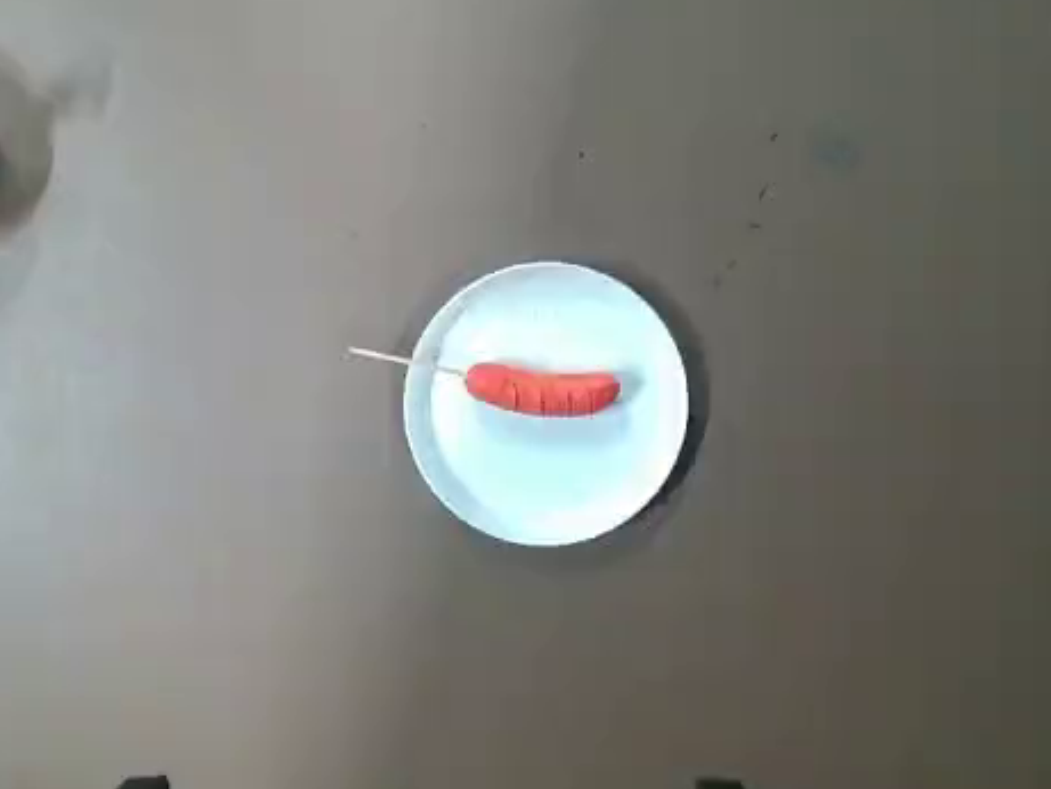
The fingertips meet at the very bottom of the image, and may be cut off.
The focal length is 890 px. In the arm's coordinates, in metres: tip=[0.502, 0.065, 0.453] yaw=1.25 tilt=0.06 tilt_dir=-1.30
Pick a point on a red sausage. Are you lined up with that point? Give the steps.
Red sausage: at (514, 388)
Spot straight below the gripper: (509, 462)
Offset right in the picture ≈ 0.004 m
Offset up in the picture ≈ 0.051 m
Picture right, in the arm's axes = (cos(yaw), sin(yaw)) = (cos(1.25), sin(1.25)) = (0.315, 0.949)
Picture up, in the arm's axes = (-sin(yaw), cos(yaw)) = (-0.949, 0.315)
Move = offset right * picture right + offset up * picture up = 0.004 * (0.315, 0.949) + 0.051 * (-0.949, 0.315) = (-0.047, 0.020) m
Goal = tip + move = (0.502, 0.065) + (-0.047, 0.020) = (0.455, 0.085) m
Distance to move = sqrt((-0.047)^2 + 0.020^2) = 0.051 m
Lined up (within 0.02 m)? 0.051 >= 0.02, so no
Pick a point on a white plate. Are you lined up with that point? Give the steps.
White plate: at (527, 480)
Spot straight below the gripper: (509, 462)
Offset right in the picture ≈ 0.012 m
Offset up in the picture ≈ -0.012 m
Picture right, in the arm's axes = (cos(yaw), sin(yaw)) = (cos(1.25), sin(1.25)) = (0.315, 0.949)
Picture up, in the arm's axes = (-sin(yaw), cos(yaw)) = (-0.949, 0.315)
Move = offset right * picture right + offset up * picture up = 0.012 * (0.315, 0.949) + (-0.012) * (-0.949, 0.315) = (0.015, 0.008) m
Goal = tip + move = (0.502, 0.065) + (0.015, 0.008) = (0.517, 0.073) m
Distance to move = sqrt(0.015^2 + 0.008^2) = 0.017 m
Lined up (within 0.02 m)? 0.017 < 0.02, so yes
